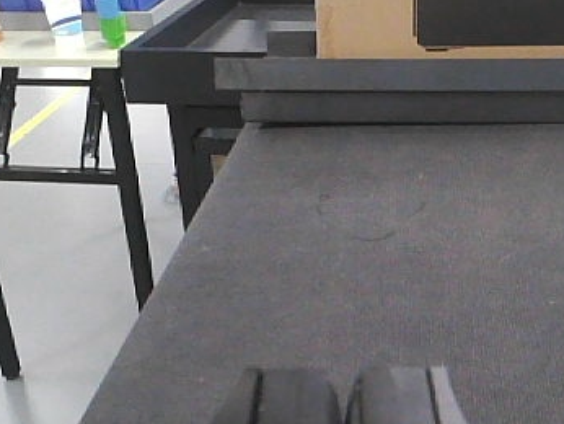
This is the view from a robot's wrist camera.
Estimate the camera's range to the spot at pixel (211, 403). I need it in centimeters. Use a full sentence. The spot at pixel (211, 403) appears at a camera distance of 53.2 centimetres.
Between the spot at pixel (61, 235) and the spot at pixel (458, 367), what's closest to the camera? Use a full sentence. In the depth comparison of the spot at pixel (61, 235) and the spot at pixel (458, 367), the closer one is the spot at pixel (458, 367).
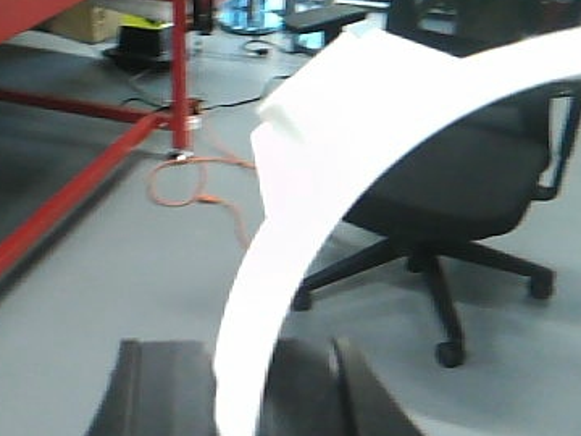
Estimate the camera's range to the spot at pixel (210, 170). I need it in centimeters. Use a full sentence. The spot at pixel (210, 170) appears at a camera distance of 255.2 centimetres.
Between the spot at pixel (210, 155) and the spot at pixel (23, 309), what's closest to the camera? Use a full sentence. In the depth comparison of the spot at pixel (210, 155) and the spot at pixel (23, 309), the closer one is the spot at pixel (23, 309).
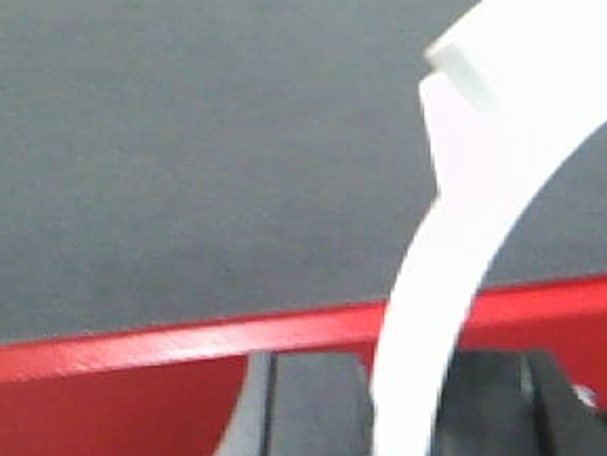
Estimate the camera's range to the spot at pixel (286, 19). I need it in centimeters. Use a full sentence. The spot at pixel (286, 19) appears at a camera distance of 114.0 centimetres.
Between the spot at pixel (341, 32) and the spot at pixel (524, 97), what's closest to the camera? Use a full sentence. In the depth comparison of the spot at pixel (341, 32) and the spot at pixel (524, 97), the closer one is the spot at pixel (524, 97).
